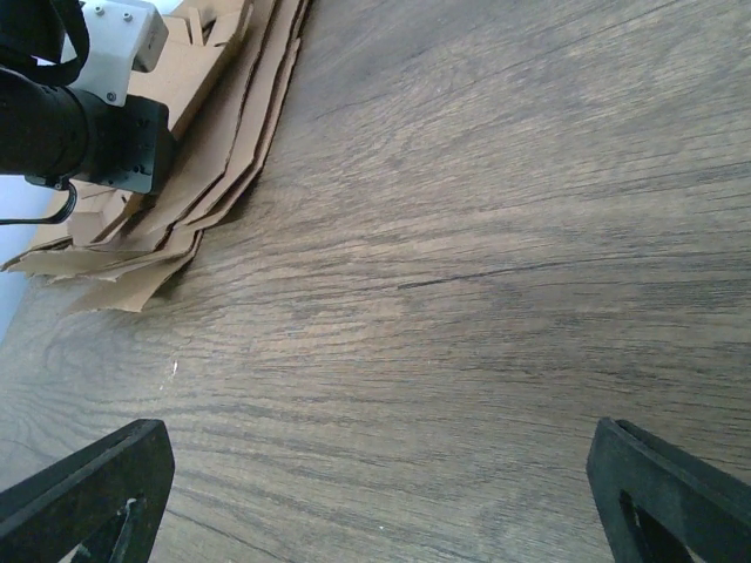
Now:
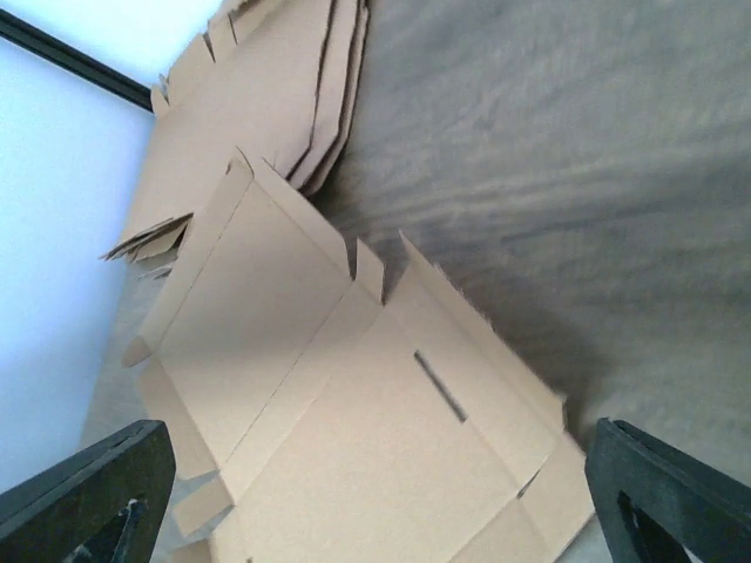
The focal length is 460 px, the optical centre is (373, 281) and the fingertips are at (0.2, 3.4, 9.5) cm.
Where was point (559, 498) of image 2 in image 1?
out of view
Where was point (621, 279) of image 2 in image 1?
[514, 341]
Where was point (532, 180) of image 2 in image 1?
[435, 224]
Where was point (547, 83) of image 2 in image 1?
[459, 125]
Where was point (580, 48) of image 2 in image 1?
[492, 91]
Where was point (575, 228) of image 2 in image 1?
[473, 280]
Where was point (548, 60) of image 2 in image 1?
[462, 101]
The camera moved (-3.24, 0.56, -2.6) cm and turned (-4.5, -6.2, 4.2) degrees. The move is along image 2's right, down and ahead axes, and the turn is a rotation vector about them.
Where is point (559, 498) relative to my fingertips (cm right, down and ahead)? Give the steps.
Match in image 1: out of view, so can't triangulate
Depth ~ 18.4 cm
Right of the camera = (x - centre x) * depth / focal length = (559 - 373) * 18.4 / 460 = 7.4 cm
Down from the camera = (y - centre y) * depth / focal length = (498 - 281) * 18.4 / 460 = 8.7 cm
Offset = (right, down, depth) - fingertips = (7.4, 8.7, 18.4) - (0.2, 3.4, 9.5) = (7.2, 5.3, 8.9) cm
Between the fingers? no
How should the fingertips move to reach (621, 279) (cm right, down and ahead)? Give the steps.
Match in image 1: (514, 341)
Lens distortion: small
Without the rotation = (514, 341) rotated by (4.5, 6.2, -4.2) degrees = (572, 294)
Parallax in x = 572 - 621 = -49 px
Pixels from centre = 572 - 373 = 199 px
Depth = (focal length * move right - pixels from centre * move ahead) / parallax = (460 * (-3.24) - 199 * (-2.6)) / (-49) = (-1490.4 - (-517.4)) / (-49) = -973 / (-49) = 19.9 cm
Right of the camera ~ 10.9 cm
Down from the camera ~ -0.1 cm
Offset = (right, down, depth) - fingertips = (10.9, -0.1, 19.9) - (0.2, 3.4, 9.5) = (10.7, -3.5, 10.4) cm
Between the fingers? no
